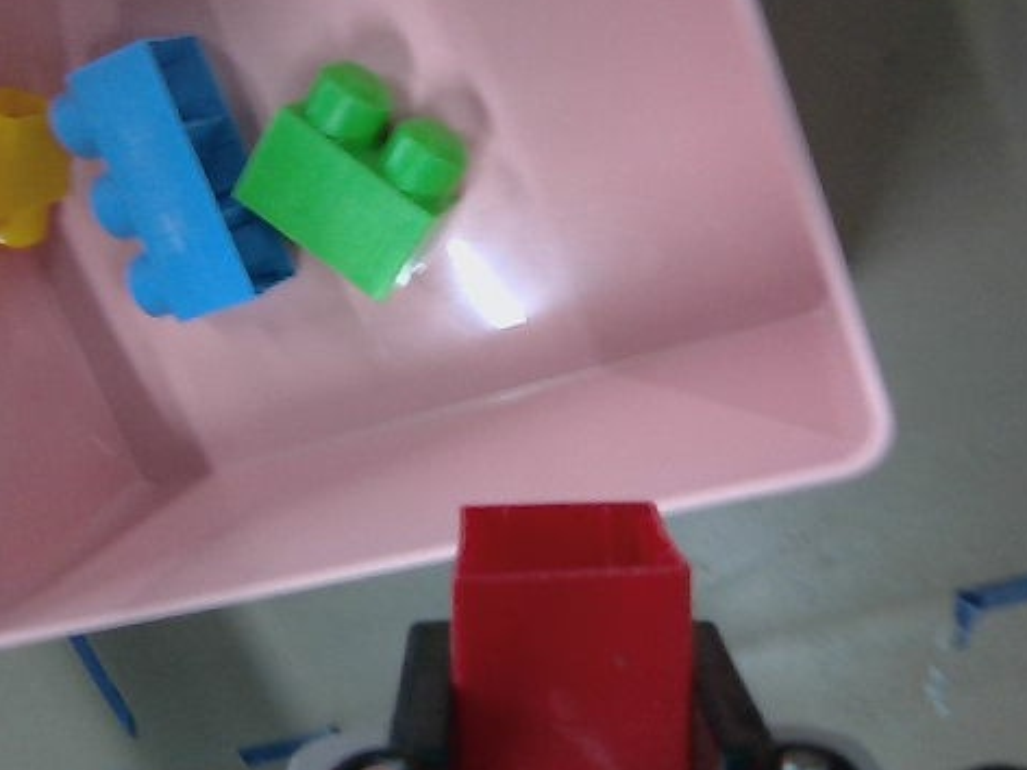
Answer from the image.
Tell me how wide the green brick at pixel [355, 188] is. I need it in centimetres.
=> approx. 6.4 centimetres
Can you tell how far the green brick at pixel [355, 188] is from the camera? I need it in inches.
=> approx. 13.2 inches
